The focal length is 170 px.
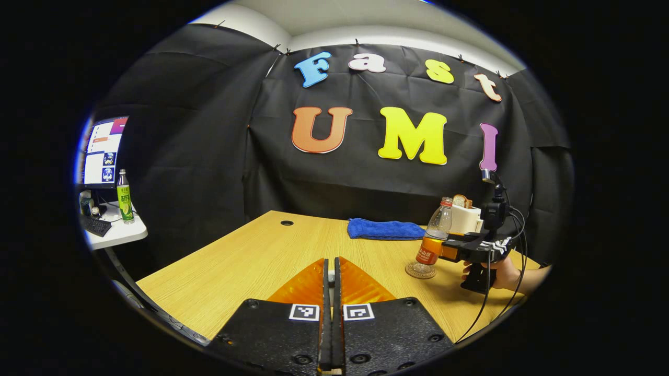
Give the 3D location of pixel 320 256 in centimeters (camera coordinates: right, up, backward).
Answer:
(-3.4, -19.3, -38.8)

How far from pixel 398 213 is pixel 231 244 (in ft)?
2.120

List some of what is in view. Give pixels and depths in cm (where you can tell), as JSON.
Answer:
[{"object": "green bottle", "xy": [123, 197]}, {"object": "monitor", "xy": [102, 154]}, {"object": "coaster", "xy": [420, 270], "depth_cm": 31.3}, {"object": "blue cloth", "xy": [384, 230], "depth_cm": 55.9}]

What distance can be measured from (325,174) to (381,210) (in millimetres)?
304

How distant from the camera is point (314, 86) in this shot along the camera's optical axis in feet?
2.592

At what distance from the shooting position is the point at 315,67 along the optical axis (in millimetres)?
788

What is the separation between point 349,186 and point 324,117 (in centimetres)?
41.6

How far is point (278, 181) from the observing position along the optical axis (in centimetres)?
78.3

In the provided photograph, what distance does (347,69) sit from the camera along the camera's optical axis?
0.748 metres

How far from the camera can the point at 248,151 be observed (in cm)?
78.6

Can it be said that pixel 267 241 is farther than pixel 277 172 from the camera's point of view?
No

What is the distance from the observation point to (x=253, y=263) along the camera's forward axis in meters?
0.299

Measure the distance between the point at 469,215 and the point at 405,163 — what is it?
371 mm

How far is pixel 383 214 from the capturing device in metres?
0.698

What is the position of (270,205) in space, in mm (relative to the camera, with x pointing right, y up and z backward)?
(-329, -93, -811)

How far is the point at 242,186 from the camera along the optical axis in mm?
775

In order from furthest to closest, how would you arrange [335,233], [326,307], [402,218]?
[402,218] → [335,233] → [326,307]

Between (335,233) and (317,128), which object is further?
(317,128)
